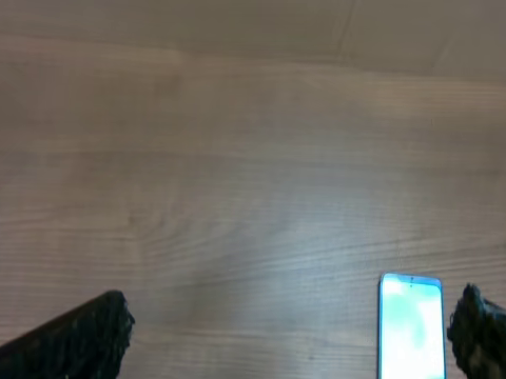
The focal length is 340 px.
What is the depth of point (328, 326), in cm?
38.8
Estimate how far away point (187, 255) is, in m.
0.397
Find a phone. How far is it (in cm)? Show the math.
Pixel: (409, 293)
Edges: (378, 325), (443, 325)
Size in the image = 443 - 378 = 65 px
True size ≈ 7.6 cm
Distance = focal length × true size / size in the image = 340 × 7.6 / 65 = 39.8 cm
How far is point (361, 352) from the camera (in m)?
0.383
